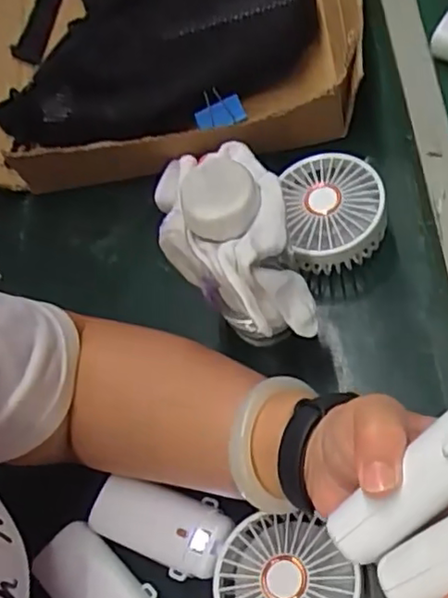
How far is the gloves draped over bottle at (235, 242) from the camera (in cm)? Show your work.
Opposite edges: (203, 156), (259, 344)
Real span ~ 11.6 cm
Apparent span = sqrt((259 - 203)**2 + (344 - 156)**2) = 196 px
Focal length ~ 620 px
Distance = focal length * real span / apparent span = 620 * 11.6 / 196 = 36.7 cm
